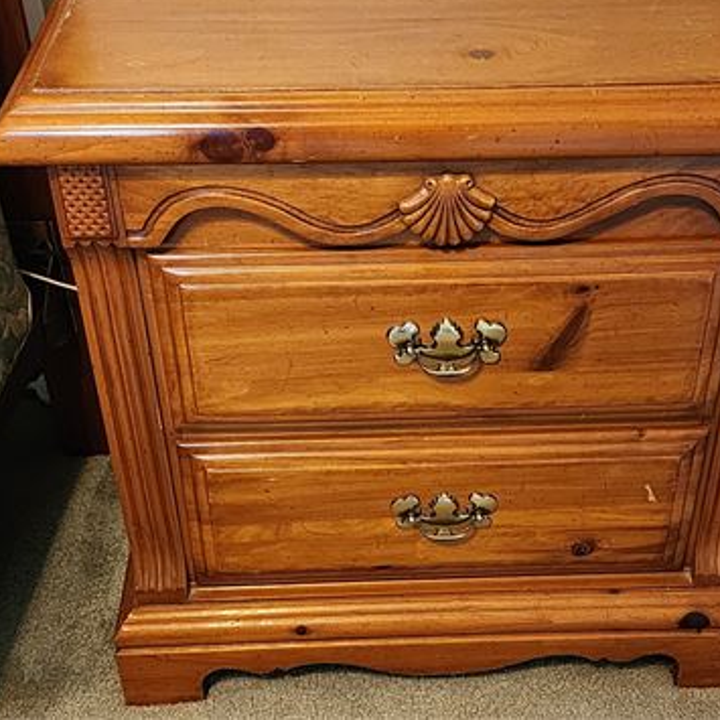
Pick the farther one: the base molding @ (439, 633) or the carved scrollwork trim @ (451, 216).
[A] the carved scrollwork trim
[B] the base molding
[B]
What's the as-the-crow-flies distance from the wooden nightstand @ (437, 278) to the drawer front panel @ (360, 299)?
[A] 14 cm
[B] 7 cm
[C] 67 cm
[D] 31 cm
[B]
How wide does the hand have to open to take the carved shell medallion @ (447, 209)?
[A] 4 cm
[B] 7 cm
[B]
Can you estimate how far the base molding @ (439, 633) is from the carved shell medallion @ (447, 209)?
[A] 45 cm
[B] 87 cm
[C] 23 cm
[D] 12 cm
[A]
